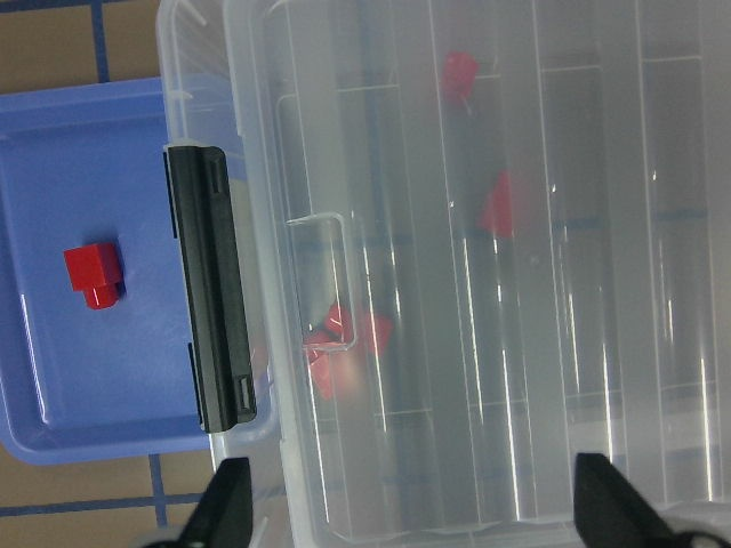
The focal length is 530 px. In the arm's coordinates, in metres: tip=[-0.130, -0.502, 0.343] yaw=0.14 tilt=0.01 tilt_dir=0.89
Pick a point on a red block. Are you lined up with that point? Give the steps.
Red block: at (95, 273)
Where the gripper would land: (380, 299)
Error right in the image ≈ -0.258 m
Error up in the image ≈ 0.029 m
Image right, in the arm's axes = (cos(yaw), sin(yaw)) = (cos(0.14), sin(0.14)) = (0.990, 0.140)
Image up, in the arm's axes = (-sin(yaw), cos(yaw)) = (-0.140, 0.990)
Move = error right · image right + error up · image up = -0.258 · (0.990, 0.140) + 0.029 · (-0.140, 0.990) = (-0.259, -0.007) m
Goal = tip + move = (-0.130, -0.502) + (-0.259, -0.007) = (-0.389, -0.509) m
Distance to move = √((-0.259)² + (-0.007)²) = 0.259 m
Lined up (within 0.02 m)? 0.259 ≥ 0.02, so no
